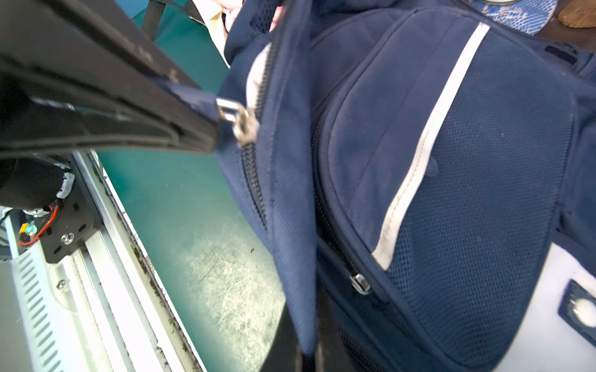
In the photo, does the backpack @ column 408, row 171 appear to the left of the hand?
No
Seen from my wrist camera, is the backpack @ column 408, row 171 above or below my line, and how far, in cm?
Up by 4.2cm
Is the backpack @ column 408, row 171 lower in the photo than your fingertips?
No
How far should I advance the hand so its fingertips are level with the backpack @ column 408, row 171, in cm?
4.0cm
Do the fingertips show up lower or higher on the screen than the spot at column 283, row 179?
Lower
